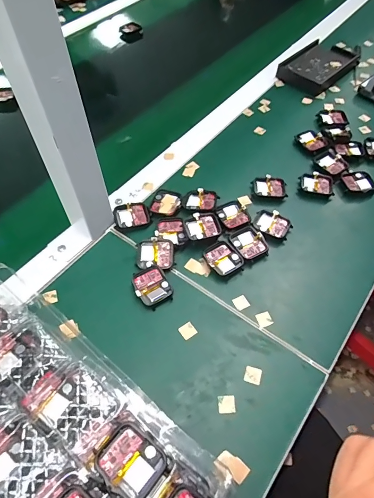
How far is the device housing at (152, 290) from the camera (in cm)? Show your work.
Edges: (141, 270), (160, 304)
Physical size ≈ 4.3 cm
Size in pixels = sqrt((160 - 141)^2 + (304 - 270)^2) = 39 px
Focal length ≈ 360 px
Depth = focal length * physical size / size in pixels = 360 * 4.3 / 39 = 39.7 cm
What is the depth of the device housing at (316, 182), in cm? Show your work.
Edges: (299, 180), (333, 187)
Physical size ≈ 4.8 cm
Size in pixels = sqrt((333 - 299)^2 + (187 - 180)^2) = 35 px
Depth = focal length * physical size / size in pixels = 360 * 4.8 / 35 = 49.4 cm
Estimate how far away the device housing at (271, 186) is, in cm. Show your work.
Edges: (250, 183), (285, 186)
Physical size ≈ 4.8 cm
Size in pixels = sqrt((285 - 250)^2 + (186 - 183)^2) = 35 px
Depth = focal length * physical size / size in pixels = 360 * 4.8 / 35 = 49.4 cm
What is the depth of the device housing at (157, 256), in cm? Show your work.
Edges: (136, 254), (174, 254)
Physical size ≈ 4.4 cm
Size in pixels = 174 - 136 = 38 px
Depth = focal length * physical size / size in pixels = 360 * 4.4 / 38 = 41.7 cm
